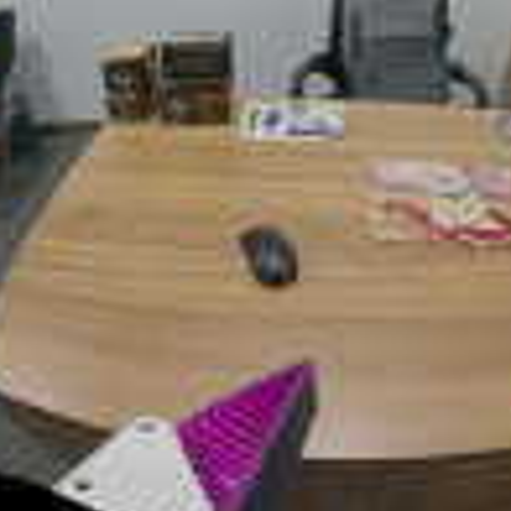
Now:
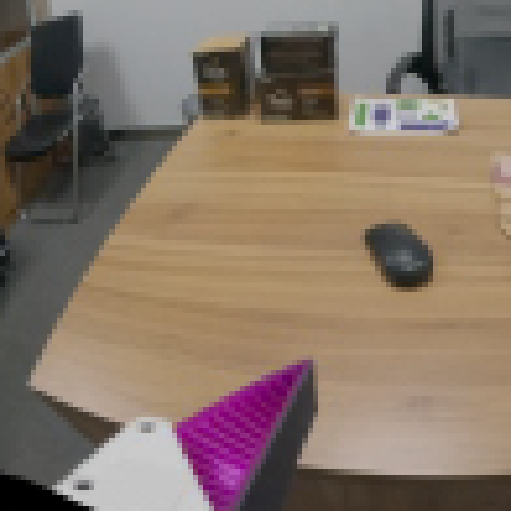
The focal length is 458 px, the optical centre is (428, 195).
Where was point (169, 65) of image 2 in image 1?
[91, 61]
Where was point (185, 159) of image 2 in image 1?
[93, 163]
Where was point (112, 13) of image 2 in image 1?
[45, 7]
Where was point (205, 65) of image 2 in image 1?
[113, 72]
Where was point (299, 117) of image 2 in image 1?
[196, 122]
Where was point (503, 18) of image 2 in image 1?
[409, 18]
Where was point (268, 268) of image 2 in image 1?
[156, 268]
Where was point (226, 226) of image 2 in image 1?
[123, 229]
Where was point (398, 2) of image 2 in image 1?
[313, 0]
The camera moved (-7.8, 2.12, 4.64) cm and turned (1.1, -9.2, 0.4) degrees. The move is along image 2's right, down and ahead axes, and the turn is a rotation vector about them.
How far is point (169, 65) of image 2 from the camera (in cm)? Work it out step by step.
Match in image 1: (91, 61)
Lens distortion: too large to triangulate
Depth ≈ 195.3 cm
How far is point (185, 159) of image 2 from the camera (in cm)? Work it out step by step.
Match in image 1: (93, 163)
Lens distortion: too large to triangulate
Depth ≈ 70.8 cm
